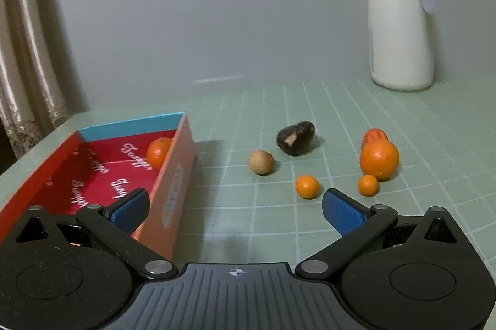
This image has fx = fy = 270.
How far from the dark fruit at pixel 295,138 is the small orange at pixel 307,185, in cm? Answer: ~7.0 cm.
How much is the width of the dark fruit, in cm? Answer: ~4.4 cm.
Give the depth of the dark fruit relative to the camera. In cm, please. Answer: ~28.4 cm.
Which is nearer in depth, the small orange at pixel 307,185 or the box? Answer: The small orange.
